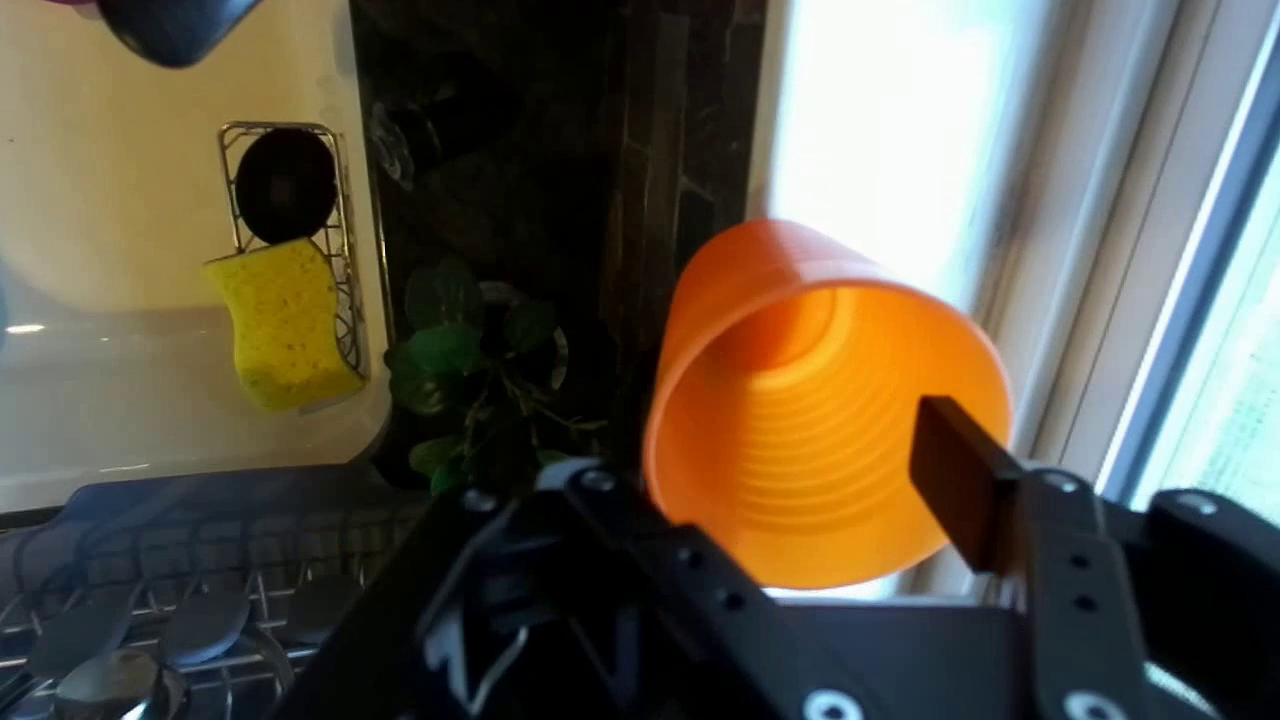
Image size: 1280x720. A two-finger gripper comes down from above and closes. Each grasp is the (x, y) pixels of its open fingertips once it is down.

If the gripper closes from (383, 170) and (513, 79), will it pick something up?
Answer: No

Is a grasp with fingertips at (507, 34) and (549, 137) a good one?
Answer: No

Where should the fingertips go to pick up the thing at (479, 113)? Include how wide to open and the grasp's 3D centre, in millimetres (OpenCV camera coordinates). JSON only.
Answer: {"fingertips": [[425, 68], [475, 176]], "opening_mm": 51, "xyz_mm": [-90, -110, 339]}

